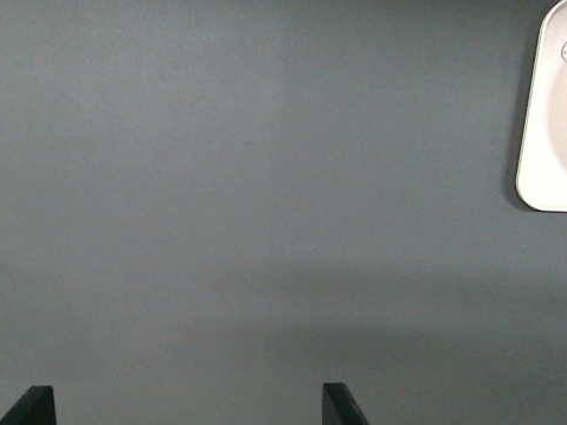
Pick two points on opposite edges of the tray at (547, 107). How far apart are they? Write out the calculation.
True span ≈ 21.4 cm
Opposite edges: (555, 6), (555, 211)
Span in the image = 211 − 6 = 205 px
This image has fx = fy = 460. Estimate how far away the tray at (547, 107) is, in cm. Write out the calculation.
Distance from the camera = focal length × true span / span in the image = 460 × 21.4 / 205 = 48.0 cm
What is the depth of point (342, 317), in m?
0.550
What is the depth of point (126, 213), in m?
0.541
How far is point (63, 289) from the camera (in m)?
0.562
